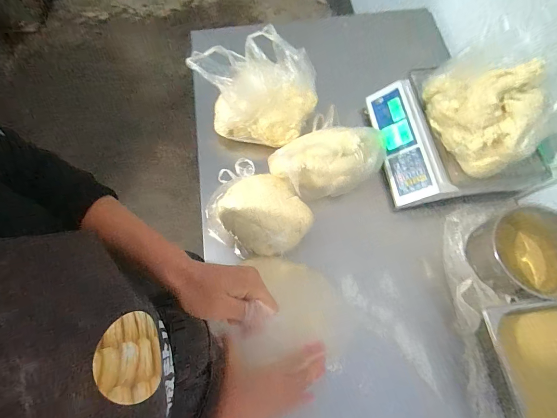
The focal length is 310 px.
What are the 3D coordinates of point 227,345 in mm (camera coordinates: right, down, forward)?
(-78, 205, 466)

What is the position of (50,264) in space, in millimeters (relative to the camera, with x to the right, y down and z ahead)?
(-184, 45, 240)

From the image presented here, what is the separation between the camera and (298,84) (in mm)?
782

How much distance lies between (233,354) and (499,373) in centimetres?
57.7

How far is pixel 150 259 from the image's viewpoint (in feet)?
1.196

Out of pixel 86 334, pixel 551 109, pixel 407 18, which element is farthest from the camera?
pixel 407 18

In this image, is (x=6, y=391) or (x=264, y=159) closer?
(x=6, y=391)

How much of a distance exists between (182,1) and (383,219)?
2496 mm

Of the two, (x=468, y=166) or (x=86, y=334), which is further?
(x=468, y=166)

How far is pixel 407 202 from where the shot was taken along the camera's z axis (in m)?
0.786

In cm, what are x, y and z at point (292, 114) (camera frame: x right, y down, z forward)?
(3.4, -24.6, 81.9)

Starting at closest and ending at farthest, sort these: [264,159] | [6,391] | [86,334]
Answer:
[6,391] < [86,334] < [264,159]

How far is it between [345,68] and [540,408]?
1131mm

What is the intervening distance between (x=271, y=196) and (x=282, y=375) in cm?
36.0

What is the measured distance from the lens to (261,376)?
0.477 metres

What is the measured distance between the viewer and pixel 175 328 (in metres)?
0.400

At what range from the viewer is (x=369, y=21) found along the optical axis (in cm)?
110.3

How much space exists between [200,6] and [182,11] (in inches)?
6.21

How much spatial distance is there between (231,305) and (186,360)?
140 mm

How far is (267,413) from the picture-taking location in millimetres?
472

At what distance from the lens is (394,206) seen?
2.705 ft

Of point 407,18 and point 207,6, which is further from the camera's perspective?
point 207,6

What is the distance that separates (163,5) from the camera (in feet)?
7.762
